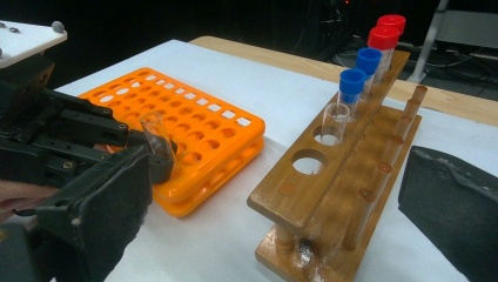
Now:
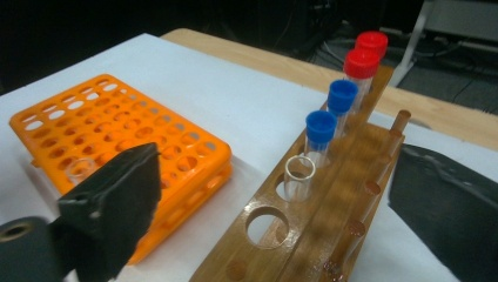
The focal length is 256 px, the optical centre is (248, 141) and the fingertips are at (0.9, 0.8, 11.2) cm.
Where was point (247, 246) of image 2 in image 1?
[294, 173]
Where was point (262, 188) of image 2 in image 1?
[301, 137]
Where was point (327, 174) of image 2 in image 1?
[356, 126]
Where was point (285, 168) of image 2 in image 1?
[323, 114]
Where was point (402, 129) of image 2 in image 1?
[418, 102]
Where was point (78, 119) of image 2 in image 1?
[125, 102]
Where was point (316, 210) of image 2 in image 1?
[348, 154]
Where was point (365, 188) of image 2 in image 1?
[390, 142]
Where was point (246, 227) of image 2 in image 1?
[291, 163]
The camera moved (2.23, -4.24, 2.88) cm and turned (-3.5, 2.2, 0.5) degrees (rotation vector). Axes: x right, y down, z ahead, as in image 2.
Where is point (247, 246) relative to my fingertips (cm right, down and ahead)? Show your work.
Same point in image 1: (294, 173)
Lens distortion: small
Without the rotation = (294, 173) rotated by (3.5, -2.2, -0.5) degrees = (284, 157)
Parallax in y = 157 - 246 = -89 px
Pixels from centre = 157 - 141 = 16 px
Depth = (focal length * move down - pixels from centre * move ahead) / parallax = (256 * (-4.24) - 16 * 2.88) / (-89) = (-1085.44 - 46.08) / (-89) = -1131.52 / (-89) = 12.7 cm
Right of the camera = (x - centre x) * depth / focal length = (247 - 248) * 12.7 / 256 = 0.0 cm
Down from the camera = (y - centre y) * depth / focal length = (246 - 141) * 12.7 / 256 = 5.2 cm
From the fingertips = (right, down, depth) - fingertips = (0.0, 5.2, 12.7) - (0.9, 0.8, 11.2) = (-0.9, 4.4, 1.5) cm
Between the fingers? no
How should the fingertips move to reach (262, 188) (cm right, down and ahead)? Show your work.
Same point in image 1: (301, 137)
Lens distortion: small
Without the rotation = (301, 137) rotated by (3.5, -2.2, -0.5) degrees = (291, 121)
Parallax in y = 121 - 188 = -67 px
Pixels from centre = 121 - 141 = -20 px
Depth = (focal length * move down - pixels from centre * move ahead) / parallax = (256 * (-4.24) - (-20) * 2.88) / (-67) = (-1085.44 - (-57.6)) / (-67) = -1027.84 / (-67) = 15.3 cm
Right of the camera = (x - centre x) * depth / focal length = (262 - 248) * 15.3 / 256 = 0.8 cm
Down from the camera = (y - centre y) * depth / focal length = (188 - 141) * 15.3 / 256 = 2.8 cm
From the fingertips = (right, down, depth) - fingertips = (0.8, 2.8, 15.3) - (0.9, 0.8, 11.2) = (-0.1, 2.0, 4.1) cm
Between the fingers? no
